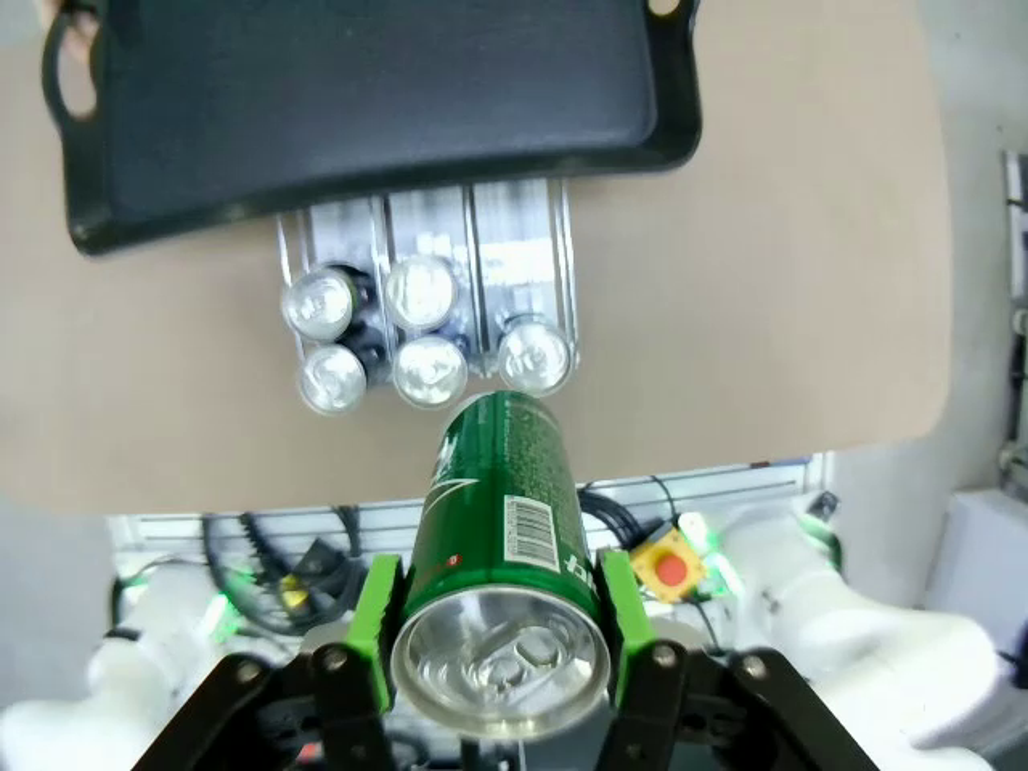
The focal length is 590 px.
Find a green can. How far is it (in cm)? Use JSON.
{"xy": [501, 657], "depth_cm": 11.3}
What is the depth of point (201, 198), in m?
0.306
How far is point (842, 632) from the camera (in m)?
0.498
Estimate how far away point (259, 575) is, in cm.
72.5
